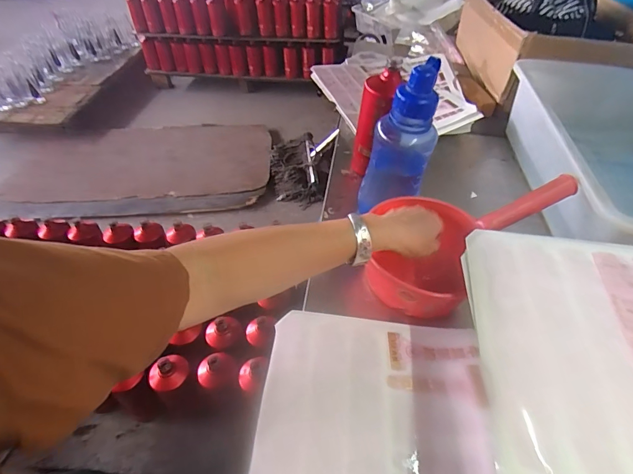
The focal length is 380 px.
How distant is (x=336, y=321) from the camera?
488 mm

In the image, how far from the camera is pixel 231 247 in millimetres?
362

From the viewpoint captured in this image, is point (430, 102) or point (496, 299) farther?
point (430, 102)

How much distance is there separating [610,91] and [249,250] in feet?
2.974

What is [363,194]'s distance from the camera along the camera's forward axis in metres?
0.610

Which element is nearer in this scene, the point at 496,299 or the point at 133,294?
the point at 133,294

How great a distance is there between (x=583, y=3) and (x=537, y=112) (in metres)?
0.631

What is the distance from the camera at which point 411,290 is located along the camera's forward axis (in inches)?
17.81

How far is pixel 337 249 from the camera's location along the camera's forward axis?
39.7 centimetres

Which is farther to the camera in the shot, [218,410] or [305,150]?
[305,150]

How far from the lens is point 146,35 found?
7.713 ft

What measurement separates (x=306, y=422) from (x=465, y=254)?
0.257 meters

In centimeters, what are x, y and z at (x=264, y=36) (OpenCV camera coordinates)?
(-30.7, -118.5, 224.7)

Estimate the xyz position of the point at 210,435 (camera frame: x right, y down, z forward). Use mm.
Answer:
(-244, 456, 872)

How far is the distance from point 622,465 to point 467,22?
1244mm

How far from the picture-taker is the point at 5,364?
0.190 m

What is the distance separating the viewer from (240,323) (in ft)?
2.969

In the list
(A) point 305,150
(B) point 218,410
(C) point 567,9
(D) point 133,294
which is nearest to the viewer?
(D) point 133,294

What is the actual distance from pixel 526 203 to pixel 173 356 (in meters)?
0.730

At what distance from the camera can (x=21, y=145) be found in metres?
2.148

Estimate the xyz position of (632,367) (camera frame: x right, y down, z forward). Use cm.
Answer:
(27.8, 11.5, 33.5)

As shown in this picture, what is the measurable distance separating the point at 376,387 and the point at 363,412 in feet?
0.112

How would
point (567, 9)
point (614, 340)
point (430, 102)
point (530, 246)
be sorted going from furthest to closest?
1. point (567, 9)
2. point (430, 102)
3. point (530, 246)
4. point (614, 340)
